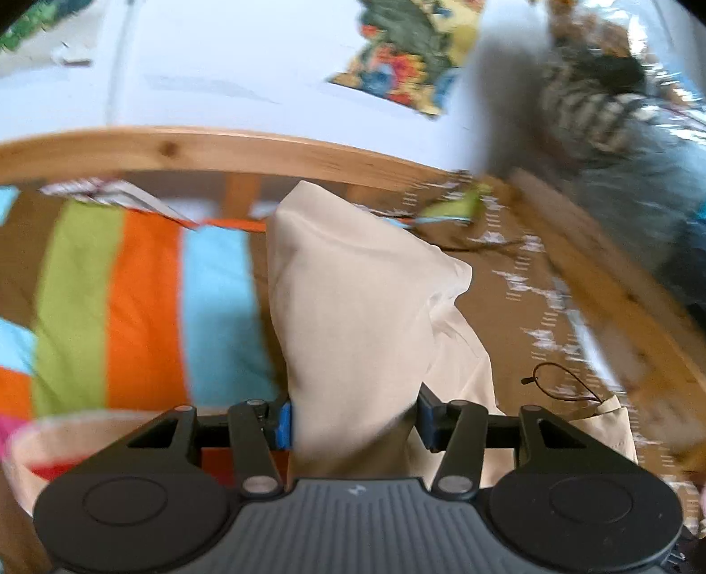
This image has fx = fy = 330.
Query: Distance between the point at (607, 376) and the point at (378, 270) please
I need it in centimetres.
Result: About 53.4 centimetres
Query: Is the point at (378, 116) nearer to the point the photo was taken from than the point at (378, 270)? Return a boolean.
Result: False
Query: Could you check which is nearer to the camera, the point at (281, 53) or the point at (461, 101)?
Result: The point at (281, 53)
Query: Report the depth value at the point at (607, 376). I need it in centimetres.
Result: About 42.6 centimetres
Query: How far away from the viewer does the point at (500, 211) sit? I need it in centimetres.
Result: About 50.2 centimetres
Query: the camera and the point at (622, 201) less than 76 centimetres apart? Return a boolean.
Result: True
